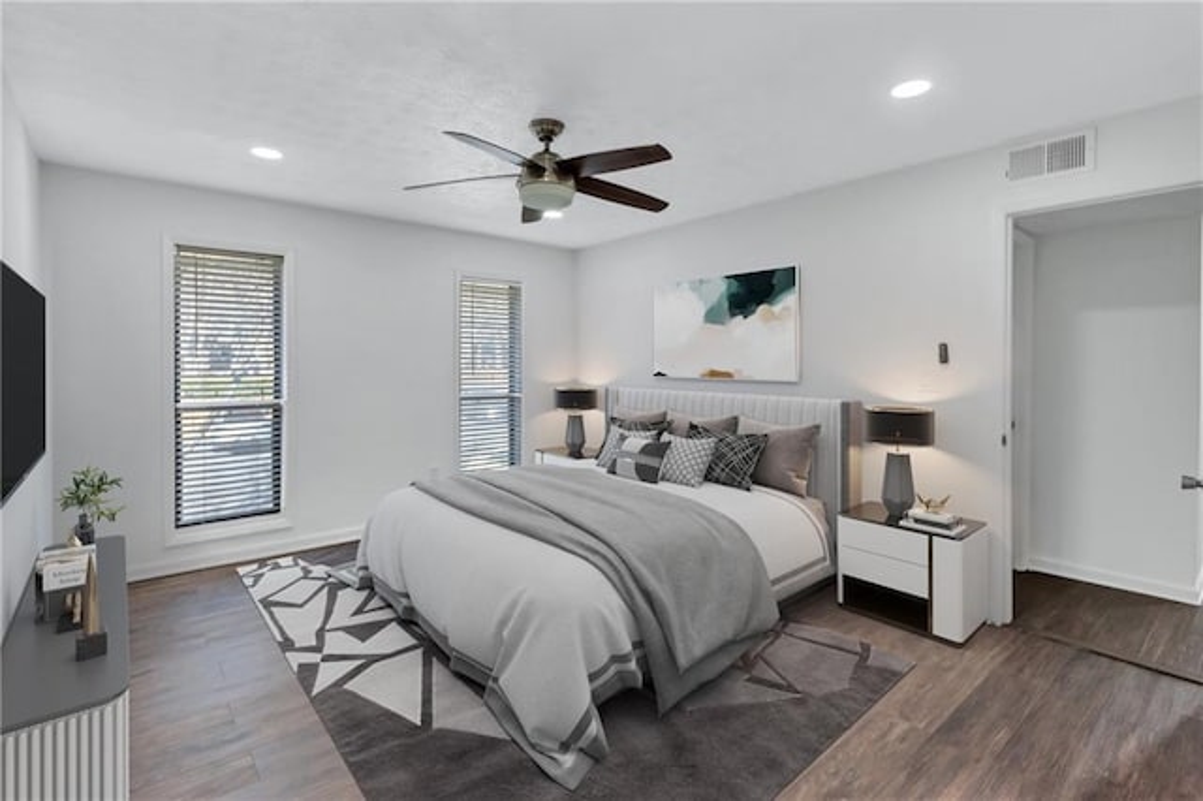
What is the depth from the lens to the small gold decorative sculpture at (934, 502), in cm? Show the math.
Edges: (916, 496), (951, 498)
Physical size across the view ~ 20.1 cm
Size in the image = sqrt((951 - 916)**2 + (498 - 496)**2) = 35 px
Focal length ~ 590 px
Depth = focal length * physical size / size in the image = 590 * 20.1 / 35 = 338.8 cm
